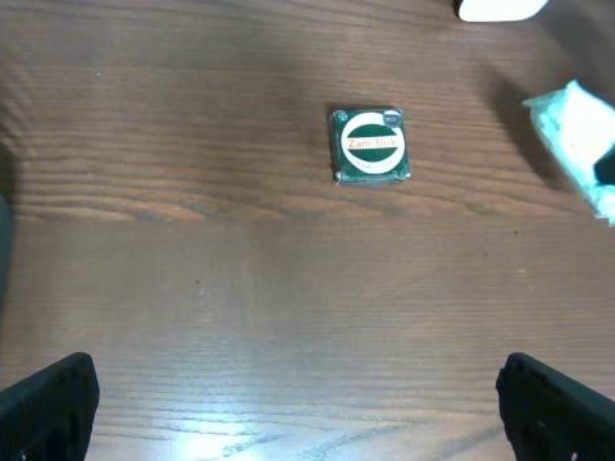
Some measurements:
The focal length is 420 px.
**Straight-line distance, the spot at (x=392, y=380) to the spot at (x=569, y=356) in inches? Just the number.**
6.6

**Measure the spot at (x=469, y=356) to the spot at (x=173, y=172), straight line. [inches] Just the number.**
12.1

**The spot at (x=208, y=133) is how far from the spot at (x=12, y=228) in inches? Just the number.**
7.2

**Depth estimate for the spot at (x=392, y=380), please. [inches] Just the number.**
14.1

